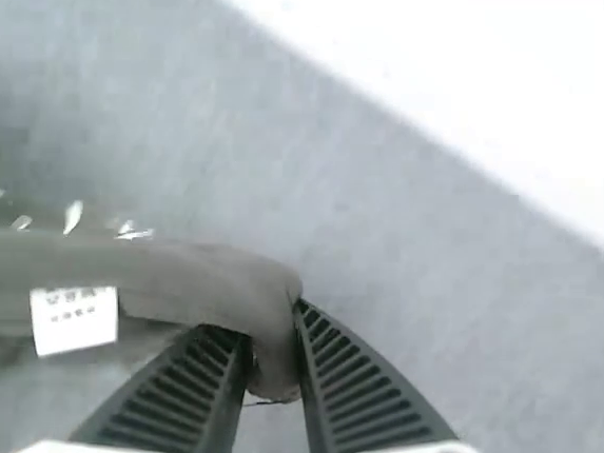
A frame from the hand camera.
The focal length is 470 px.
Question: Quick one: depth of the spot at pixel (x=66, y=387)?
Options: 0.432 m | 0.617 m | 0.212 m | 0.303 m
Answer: 0.303 m

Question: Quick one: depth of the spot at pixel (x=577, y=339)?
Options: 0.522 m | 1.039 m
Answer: 0.522 m

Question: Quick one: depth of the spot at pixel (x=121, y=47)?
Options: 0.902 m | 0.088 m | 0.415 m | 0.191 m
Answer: 0.415 m

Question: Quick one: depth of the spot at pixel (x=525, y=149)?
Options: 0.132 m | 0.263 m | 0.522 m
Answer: 0.522 m

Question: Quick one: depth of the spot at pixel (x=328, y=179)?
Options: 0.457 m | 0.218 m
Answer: 0.457 m

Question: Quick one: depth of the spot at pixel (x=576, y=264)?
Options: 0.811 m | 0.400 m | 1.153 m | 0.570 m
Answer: 0.570 m

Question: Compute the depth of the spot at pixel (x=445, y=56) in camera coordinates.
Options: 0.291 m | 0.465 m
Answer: 0.465 m

